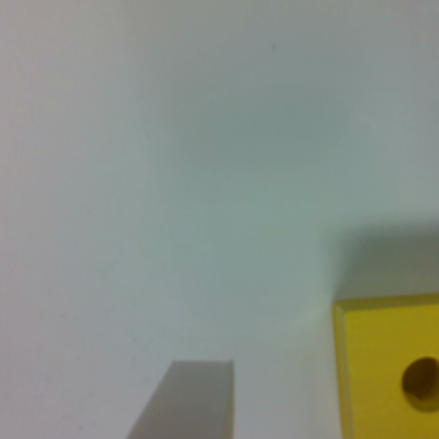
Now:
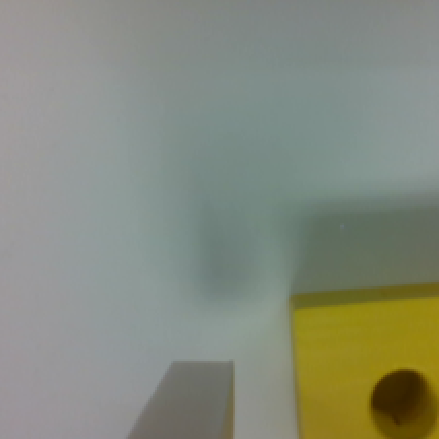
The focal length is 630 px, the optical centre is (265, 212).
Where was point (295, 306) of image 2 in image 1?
[343, 308]
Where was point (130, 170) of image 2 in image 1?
[208, 200]
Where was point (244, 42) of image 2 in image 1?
[298, 100]
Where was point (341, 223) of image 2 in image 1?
[374, 243]
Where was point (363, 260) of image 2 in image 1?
[392, 273]
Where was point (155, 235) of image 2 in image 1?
[227, 252]
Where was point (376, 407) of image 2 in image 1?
[405, 385]
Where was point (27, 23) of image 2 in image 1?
[128, 85]
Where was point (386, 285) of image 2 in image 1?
[409, 292]
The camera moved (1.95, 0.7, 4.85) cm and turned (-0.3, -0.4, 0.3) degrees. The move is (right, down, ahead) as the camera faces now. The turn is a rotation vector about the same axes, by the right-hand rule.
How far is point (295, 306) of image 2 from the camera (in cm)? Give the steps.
In image 1: (343, 308)
Lens distortion: small
Without the rotation = (343, 308) rotated by (0.3, 0.4, -0.3) degrees = (348, 304)
Shift in x = 348 - 295 = 53 px
Pixels from centre = 348 - 265 = 83 px
Depth = (focal length · move right - pixels from centre · move ahead) / shift = (630 · 1.95 - 83 · 4.85) / 53 = (1228.5 - 402.55) / 53 = 825.95 / 53 = 15.6 cm
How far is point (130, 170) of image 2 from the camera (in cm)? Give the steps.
In image 1: (208, 200)
Lens distortion: small
Without the rotation = (208, 200) rotated by (0.3, 0.4, -0.3) degrees = (212, 197)
Shift in x = 212 - 130 = 82 px
Pixels from centre = 212 - 265 = -53 px
Depth = (focal length · move right - pixels from centre · move ahead) / shift = (630 · 1.95 - (-53) · 4.85) / 82 = (1228.5 - (-257.05)) / 82 = 1485.55 / 82 = 18.1 cm
